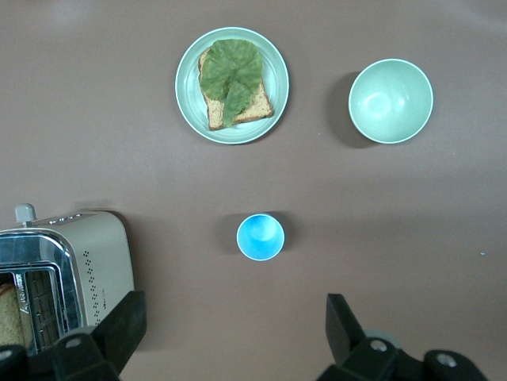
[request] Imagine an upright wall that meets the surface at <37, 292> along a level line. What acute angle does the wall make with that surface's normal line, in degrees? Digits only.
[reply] 30
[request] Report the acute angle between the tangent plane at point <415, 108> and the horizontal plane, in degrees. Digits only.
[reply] 56
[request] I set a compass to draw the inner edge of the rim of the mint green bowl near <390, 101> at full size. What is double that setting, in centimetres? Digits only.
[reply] 12.4
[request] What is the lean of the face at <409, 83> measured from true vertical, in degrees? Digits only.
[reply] 36
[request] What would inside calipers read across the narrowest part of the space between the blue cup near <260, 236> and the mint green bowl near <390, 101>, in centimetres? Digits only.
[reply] 21.3
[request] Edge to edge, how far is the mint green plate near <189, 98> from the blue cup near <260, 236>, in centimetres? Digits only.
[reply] 13.0
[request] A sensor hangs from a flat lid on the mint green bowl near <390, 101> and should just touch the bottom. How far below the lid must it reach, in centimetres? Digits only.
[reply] 4.3
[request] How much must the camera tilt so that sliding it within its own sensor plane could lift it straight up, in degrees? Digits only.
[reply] 84
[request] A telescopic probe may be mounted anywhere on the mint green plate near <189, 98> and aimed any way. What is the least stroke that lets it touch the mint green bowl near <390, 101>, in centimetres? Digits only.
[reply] 10.1
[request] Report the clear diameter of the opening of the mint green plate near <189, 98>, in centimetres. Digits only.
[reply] 18.9
